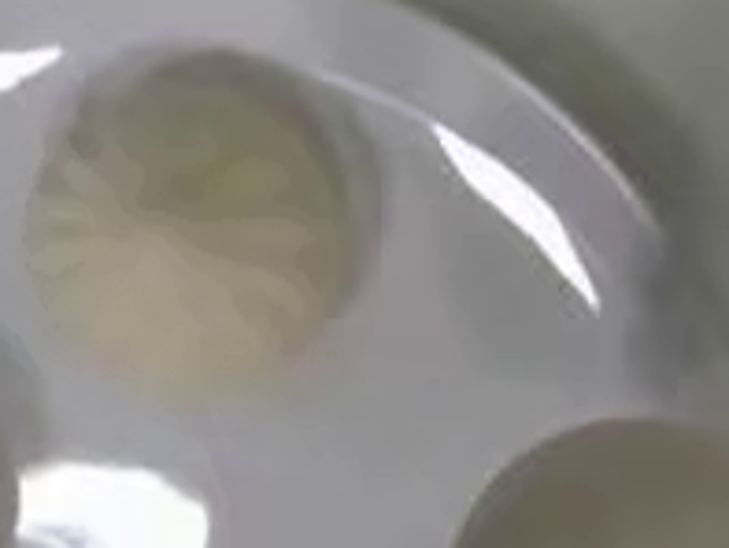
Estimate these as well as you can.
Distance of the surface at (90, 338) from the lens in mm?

It's roughly 309 millimetres from the lens.

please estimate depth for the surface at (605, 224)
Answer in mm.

Close to 318 millimetres.

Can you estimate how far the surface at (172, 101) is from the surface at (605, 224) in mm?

Somewhere around 114 millimetres.

